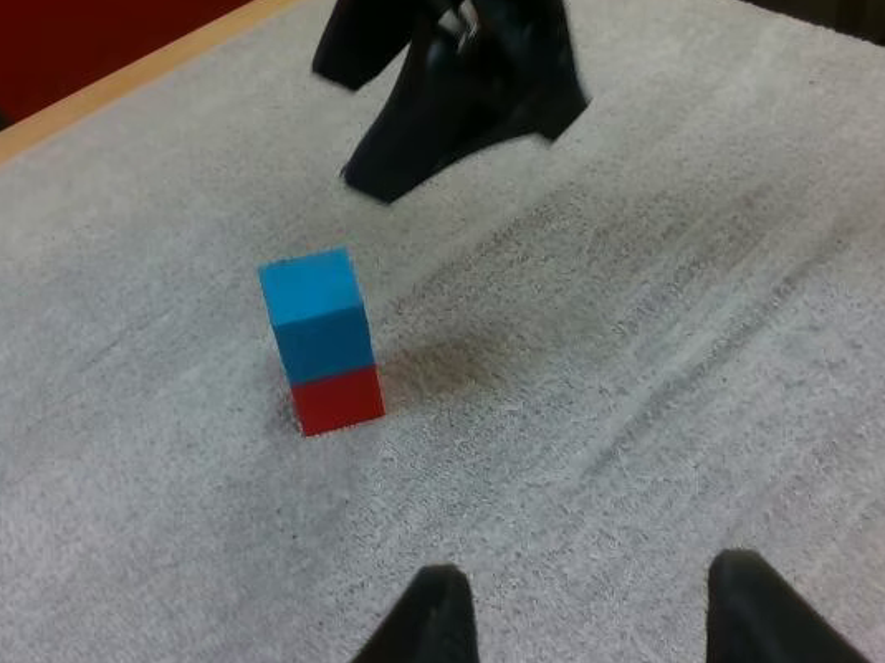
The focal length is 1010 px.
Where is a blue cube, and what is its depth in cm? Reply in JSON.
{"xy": [316, 313], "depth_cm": 42.9}
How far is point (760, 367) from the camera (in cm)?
49.7
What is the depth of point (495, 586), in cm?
42.0
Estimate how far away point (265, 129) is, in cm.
66.4
